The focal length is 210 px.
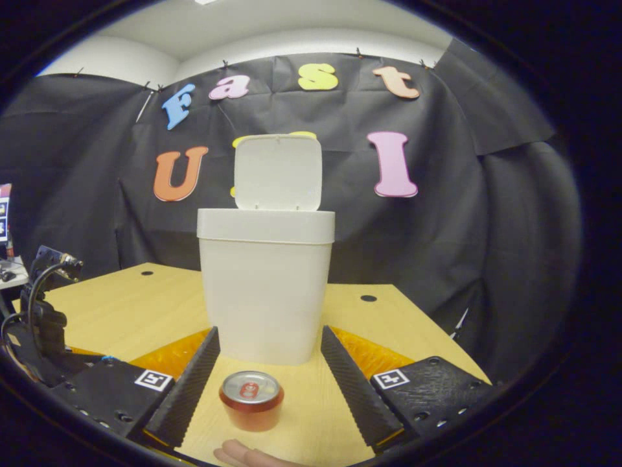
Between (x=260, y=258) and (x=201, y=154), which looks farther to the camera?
(x=201, y=154)

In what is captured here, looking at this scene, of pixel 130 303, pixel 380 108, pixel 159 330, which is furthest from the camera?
pixel 380 108

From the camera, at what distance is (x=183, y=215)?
0.782m

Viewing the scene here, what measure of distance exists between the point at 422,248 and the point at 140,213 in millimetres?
1297

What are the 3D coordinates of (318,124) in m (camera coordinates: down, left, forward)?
(-0.504, -0.053, 0.738)

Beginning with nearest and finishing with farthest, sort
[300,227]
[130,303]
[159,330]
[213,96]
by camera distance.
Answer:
1. [300,227]
2. [159,330]
3. [130,303]
4. [213,96]

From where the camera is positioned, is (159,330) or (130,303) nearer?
(159,330)

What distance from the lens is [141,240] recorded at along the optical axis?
0.800 metres

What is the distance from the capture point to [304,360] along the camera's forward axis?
1.043 feet

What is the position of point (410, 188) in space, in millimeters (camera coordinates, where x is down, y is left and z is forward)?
(-183, -368, 673)

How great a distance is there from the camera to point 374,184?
709mm

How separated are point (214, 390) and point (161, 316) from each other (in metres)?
0.307

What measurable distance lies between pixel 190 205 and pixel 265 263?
2.328ft

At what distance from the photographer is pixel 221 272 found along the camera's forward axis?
0.273 meters

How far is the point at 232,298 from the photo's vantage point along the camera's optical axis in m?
0.281

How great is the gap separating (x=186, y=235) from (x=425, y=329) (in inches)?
37.84

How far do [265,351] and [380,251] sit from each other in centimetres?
57.1

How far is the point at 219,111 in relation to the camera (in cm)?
77.1

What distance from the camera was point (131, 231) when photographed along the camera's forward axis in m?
0.787

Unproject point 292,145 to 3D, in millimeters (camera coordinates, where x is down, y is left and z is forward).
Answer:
(-220, 33, 418)

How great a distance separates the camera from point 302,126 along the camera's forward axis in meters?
0.744

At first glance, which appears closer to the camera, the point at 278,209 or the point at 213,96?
the point at 278,209

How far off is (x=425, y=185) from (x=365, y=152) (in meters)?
0.270
